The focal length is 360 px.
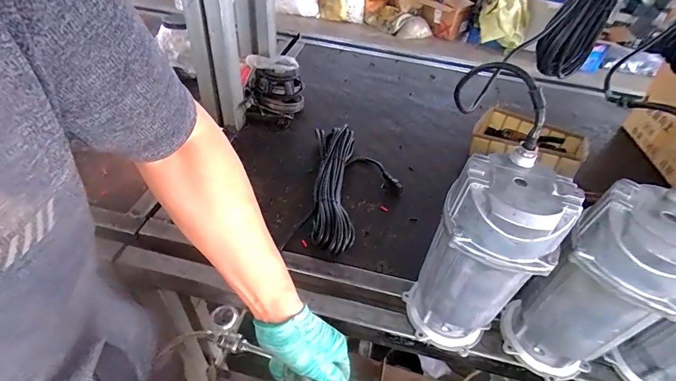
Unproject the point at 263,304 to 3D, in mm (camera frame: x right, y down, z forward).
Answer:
(-86, 133, 416)

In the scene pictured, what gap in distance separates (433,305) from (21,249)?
441 millimetres

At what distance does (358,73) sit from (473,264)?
90.7 cm

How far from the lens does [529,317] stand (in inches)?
20.09

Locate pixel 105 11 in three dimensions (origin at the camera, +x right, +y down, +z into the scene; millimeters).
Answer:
(-150, -116, 232)

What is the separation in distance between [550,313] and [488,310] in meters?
0.086

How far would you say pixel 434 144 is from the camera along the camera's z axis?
923 millimetres

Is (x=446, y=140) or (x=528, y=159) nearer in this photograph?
(x=528, y=159)

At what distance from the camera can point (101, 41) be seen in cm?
23.8

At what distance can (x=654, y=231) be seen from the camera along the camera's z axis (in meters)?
0.363

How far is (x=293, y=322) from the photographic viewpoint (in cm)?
41.2

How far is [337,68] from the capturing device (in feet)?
3.993

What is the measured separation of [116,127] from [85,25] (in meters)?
0.085

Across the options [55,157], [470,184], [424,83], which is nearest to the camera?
[55,157]

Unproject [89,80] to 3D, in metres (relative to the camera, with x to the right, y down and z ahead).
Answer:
(-0.171, -0.076, 0.247)

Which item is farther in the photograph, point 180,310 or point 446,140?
point 446,140

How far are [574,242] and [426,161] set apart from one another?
47.5 centimetres

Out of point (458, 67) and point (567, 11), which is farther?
point (458, 67)

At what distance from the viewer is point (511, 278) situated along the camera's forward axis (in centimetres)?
40.4

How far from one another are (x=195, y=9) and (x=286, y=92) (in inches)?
11.75

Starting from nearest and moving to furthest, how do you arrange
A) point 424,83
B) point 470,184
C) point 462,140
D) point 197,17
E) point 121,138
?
point 121,138 → point 470,184 → point 197,17 → point 462,140 → point 424,83

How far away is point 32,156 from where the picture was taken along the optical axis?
204 mm

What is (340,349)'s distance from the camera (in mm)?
445
